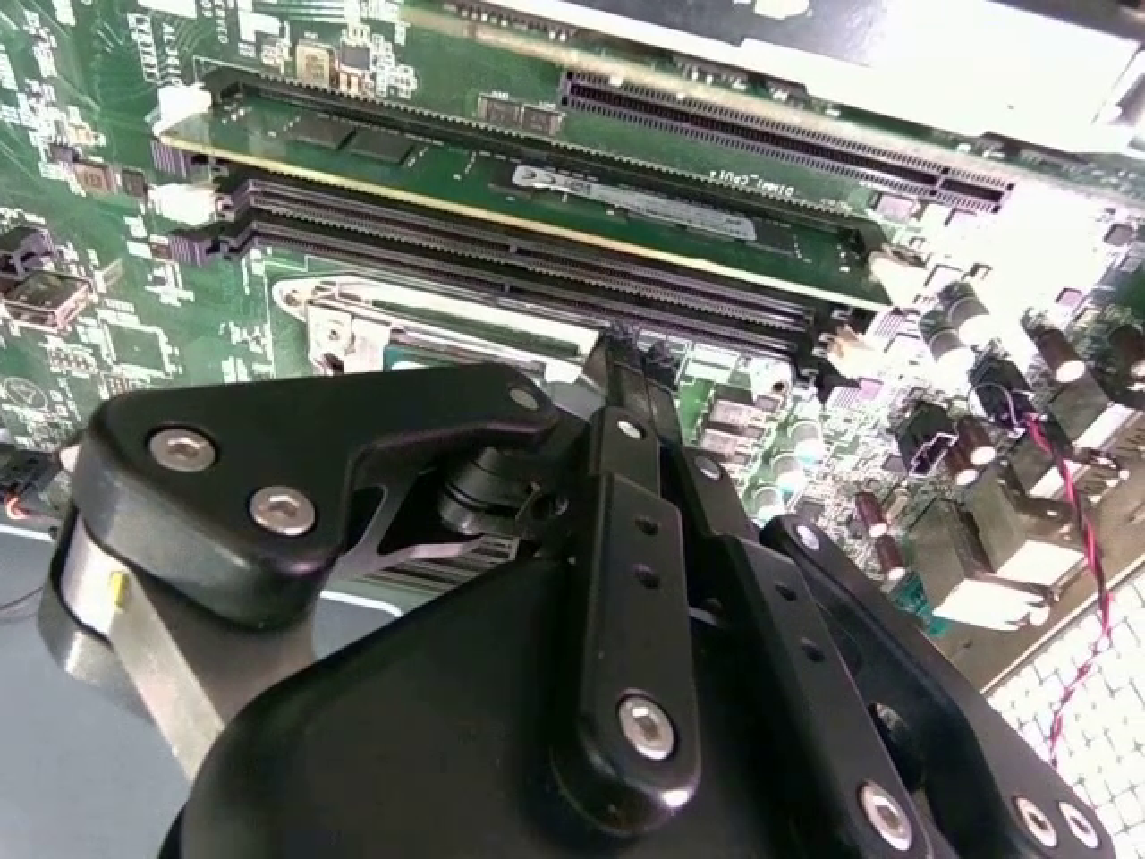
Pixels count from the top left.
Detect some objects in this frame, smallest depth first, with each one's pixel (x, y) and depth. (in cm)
1. green RAM module: [351, 145], 13.1 cm
2. black memory slot: [226, 85], 13.5 cm
3. black memory slot: [884, 169], 13.6 cm
4. green motherboard: [194, 192], 14.5 cm
5. red and black wire: [1086, 530], 15.4 cm
6. cylindrical capacitor: [968, 317], 15.7 cm
7. cylindrical capacitor: [1063, 362], 15.7 cm
8. cylindrical capacitor: [1128, 342], 15.9 cm
9. black memory slot: [555, 256], 16.1 cm
10. cylindrical capacitor: [952, 358], 16.3 cm
11. black memory slot: [496, 283], 16.7 cm
12. cylindrical capacitor: [974, 441], 17.7 cm
13. cylindrical capacitor: [961, 469], 18.1 cm
14. cylindrical capacitor: [807, 441], 18.4 cm
15. cylindrical capacitor: [788, 469], 19.2 cm
16. cylindrical capacitor: [868, 509], 20.1 cm
17. cylindrical capacitor: [766, 503], 20.2 cm
18. cylindrical capacitor: [890, 559], 21.1 cm

